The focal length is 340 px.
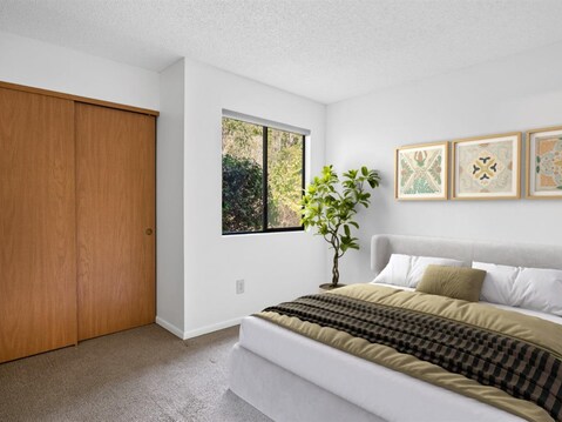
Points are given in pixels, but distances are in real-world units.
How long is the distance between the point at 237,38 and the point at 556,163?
2848 mm

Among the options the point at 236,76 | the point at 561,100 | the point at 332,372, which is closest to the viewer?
the point at 332,372

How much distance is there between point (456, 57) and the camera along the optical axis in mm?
3045

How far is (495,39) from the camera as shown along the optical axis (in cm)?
270

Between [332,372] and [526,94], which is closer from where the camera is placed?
[332,372]

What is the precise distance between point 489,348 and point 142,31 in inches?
128

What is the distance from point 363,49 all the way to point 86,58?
253 centimetres

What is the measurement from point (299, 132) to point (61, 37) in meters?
2.51

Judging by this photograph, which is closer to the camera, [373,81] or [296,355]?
[296,355]

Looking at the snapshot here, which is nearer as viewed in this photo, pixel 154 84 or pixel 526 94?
pixel 526 94

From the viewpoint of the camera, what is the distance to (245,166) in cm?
412

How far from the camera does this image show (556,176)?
269cm

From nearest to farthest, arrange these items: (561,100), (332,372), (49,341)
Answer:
1. (332,372)
2. (561,100)
3. (49,341)

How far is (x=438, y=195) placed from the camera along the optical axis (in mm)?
3437

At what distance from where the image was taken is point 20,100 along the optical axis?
301cm

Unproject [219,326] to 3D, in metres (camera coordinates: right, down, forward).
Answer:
(-0.62, 1.19, 3.63)

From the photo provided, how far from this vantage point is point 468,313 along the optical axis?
84.3 inches

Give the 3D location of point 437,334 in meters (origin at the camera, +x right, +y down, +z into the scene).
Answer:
(0.87, 0.68, 1.84)

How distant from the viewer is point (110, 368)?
2.82 metres

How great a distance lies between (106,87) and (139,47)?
567mm

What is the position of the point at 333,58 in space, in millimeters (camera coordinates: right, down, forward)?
(499, -1421, 3177)

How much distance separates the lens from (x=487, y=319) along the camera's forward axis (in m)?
2.03

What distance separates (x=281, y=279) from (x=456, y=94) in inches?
110
